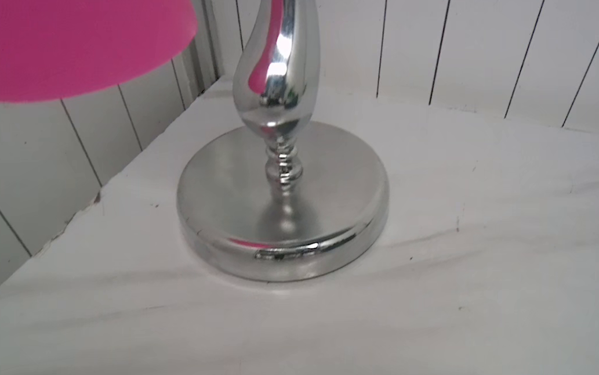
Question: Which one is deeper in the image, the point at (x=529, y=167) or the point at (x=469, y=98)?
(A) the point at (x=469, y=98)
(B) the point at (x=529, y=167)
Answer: A

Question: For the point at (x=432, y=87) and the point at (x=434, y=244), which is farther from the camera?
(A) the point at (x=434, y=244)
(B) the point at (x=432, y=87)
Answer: B

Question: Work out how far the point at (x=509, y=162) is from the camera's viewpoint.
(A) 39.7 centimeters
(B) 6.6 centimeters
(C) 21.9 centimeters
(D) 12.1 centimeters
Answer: A

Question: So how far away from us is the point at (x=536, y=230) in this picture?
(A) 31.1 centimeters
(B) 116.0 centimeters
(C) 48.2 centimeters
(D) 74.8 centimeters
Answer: A

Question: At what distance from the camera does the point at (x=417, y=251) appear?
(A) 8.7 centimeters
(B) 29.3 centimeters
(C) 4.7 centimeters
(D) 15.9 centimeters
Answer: B

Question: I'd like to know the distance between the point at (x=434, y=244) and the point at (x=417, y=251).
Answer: 1.6 centimeters

